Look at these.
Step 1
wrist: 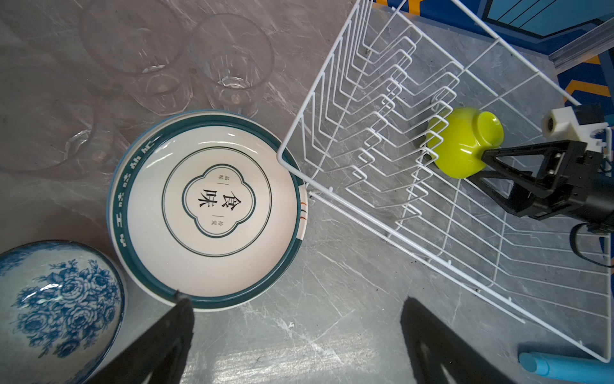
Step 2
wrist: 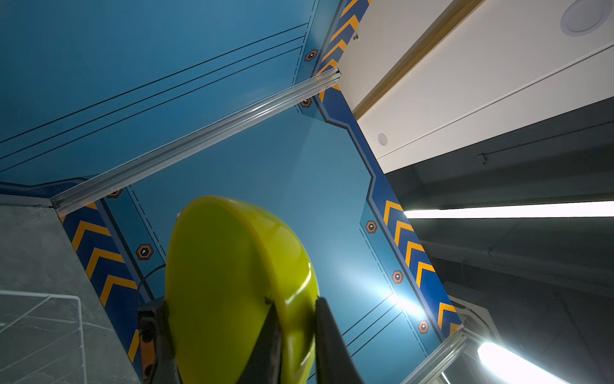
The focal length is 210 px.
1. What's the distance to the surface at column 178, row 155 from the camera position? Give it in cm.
Its depth is about 67.2cm.
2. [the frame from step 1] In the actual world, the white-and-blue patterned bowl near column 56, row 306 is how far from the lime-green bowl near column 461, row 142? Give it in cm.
Looks like 51.9cm.
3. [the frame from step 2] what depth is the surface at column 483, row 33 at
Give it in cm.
Somewhere near 116.9cm.
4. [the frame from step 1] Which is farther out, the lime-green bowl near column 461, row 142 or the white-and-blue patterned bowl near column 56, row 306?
Farther: the lime-green bowl
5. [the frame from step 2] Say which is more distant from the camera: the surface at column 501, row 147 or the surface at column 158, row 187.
The surface at column 501, row 147, I'd say.
